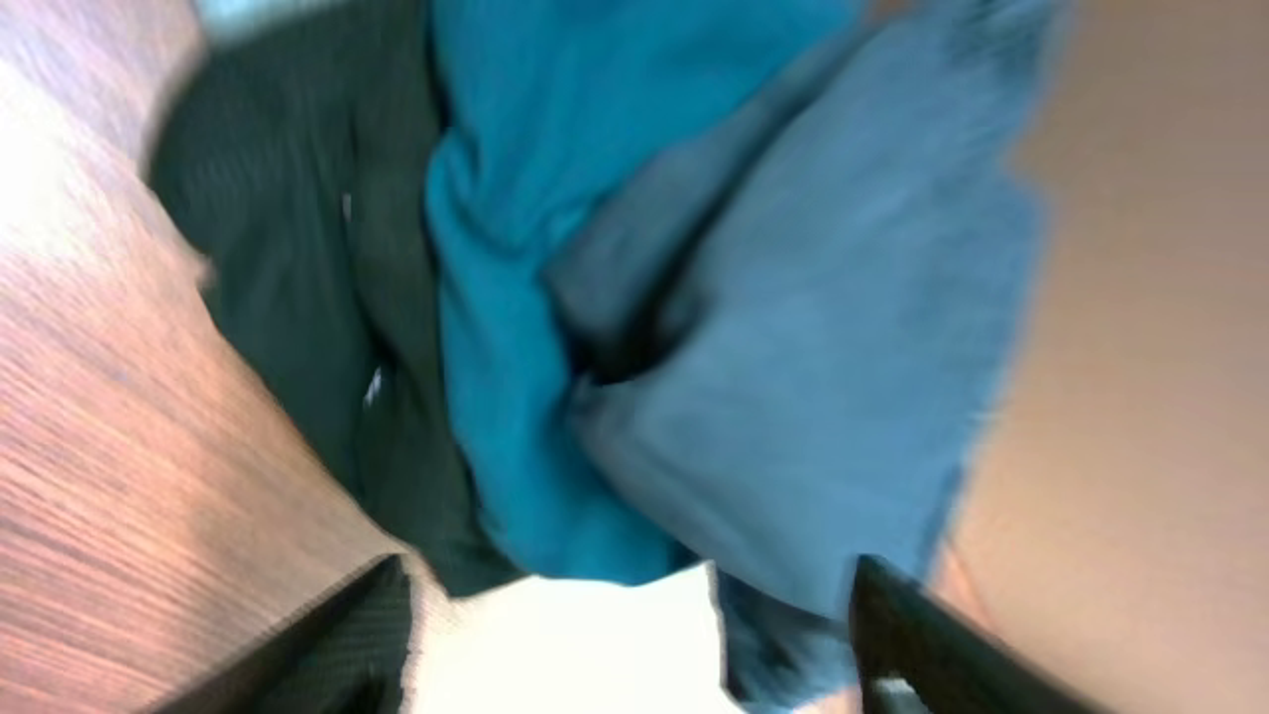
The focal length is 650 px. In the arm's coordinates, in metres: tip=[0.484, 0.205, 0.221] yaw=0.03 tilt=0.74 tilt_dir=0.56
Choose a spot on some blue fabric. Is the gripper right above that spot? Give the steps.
Blue fabric: at (587, 80)
Where the gripper would land: (340, 410)
Gap right in the picture ≈ 0.057 m
Gap up in the picture ≈ 0.107 m
Picture right, in the arm's axes = (cos(yaw), sin(yaw)) = (cos(0.03), sin(0.03)) = (1.000, 0.030)
Picture up, in the arm's axes = (-sin(yaw), cos(yaw)) = (-0.030, 1.000)
Move = gap right × picture right + gap up × picture up = 0.057 × (1.000, 0.030) + 0.107 × (-0.030, 1.000) = (0.054, 0.109) m
Goal = tip + move = (0.484, 0.205) + (0.054, 0.109) = (0.538, 0.314) m
Length of the move = √(0.054² + 0.109²) = 0.122 m
Lined up (within 0.02 m)? 0.122 ≥ 0.02, so no
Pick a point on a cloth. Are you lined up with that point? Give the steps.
Cloth: at (302, 129)
Where the gripper would land: (340, 410)
Gap right in the picture ≈ -0.011 m
Gap up in the picture ≈ 0.093 m
Picture right, in the arm's axes = (cos(yaw), sin(yaw)) = (cos(0.03), sin(0.03)) = (1.000, 0.030)
Picture up, in the arm's axes = (-sin(yaw), cos(yaw)) = (-0.030, 1.000)
Move = gap right × picture right + gap up × picture up = -0.011 × (1.000, 0.030) + 0.093 × (-0.030, 1.000) = (-0.014, 0.093) m
Goal = tip + move = (0.484, 0.205) + (-0.014, 0.093) = (0.470, 0.298) m
Length of the move = √((-0.014)² + 0.093²) = 0.094 m
Lined up (within 0.02 m)? 0.094 ≥ 0.02, so no
